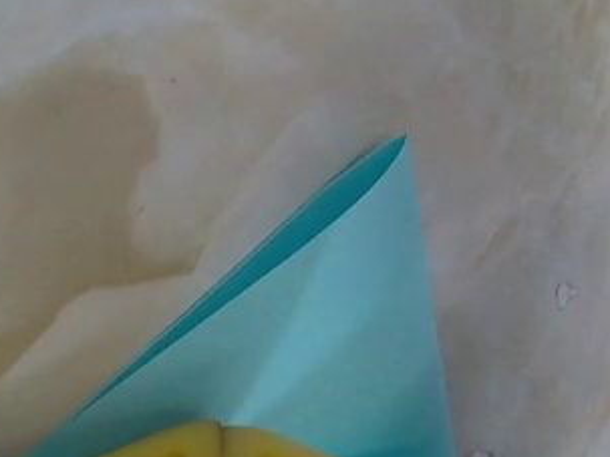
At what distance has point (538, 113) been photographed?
0.175 meters

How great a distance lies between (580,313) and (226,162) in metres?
0.150

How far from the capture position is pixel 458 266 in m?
0.153

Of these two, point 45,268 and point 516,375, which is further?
point 516,375

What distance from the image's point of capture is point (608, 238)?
0.230 metres

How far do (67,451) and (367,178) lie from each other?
6.0 centimetres

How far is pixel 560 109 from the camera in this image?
185 mm

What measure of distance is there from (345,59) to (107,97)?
0.044m

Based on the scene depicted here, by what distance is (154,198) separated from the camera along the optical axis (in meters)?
0.087

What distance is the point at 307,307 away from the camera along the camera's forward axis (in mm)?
110

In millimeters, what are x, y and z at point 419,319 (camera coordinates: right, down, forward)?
(18, 15, 134)

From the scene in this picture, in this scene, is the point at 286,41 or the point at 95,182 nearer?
the point at 95,182

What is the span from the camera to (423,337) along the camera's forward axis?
0.136m

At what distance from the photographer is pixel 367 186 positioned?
0.120 m

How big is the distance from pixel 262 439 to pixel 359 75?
55mm

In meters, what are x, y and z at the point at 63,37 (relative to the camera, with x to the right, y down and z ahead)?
(-0.023, -0.019, 0.074)

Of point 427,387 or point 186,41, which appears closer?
point 186,41
